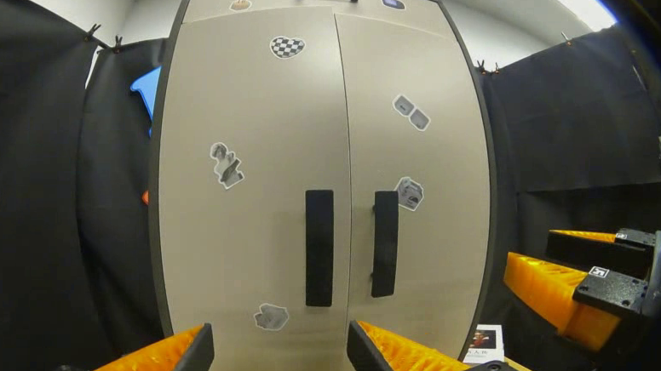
How far away from the viewer does the spot at (158,23) sit? Tell me briefly.
Roughly 79 centimeters.
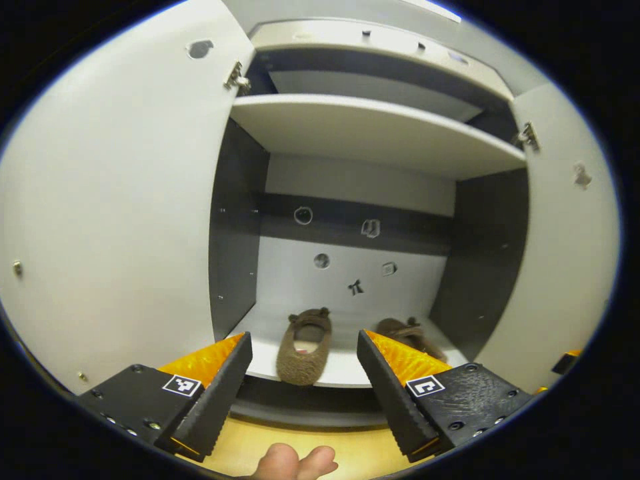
How far away from the viewer does the spot at (305,89) sit? Tell me briefly.
Roughly 39 centimeters.
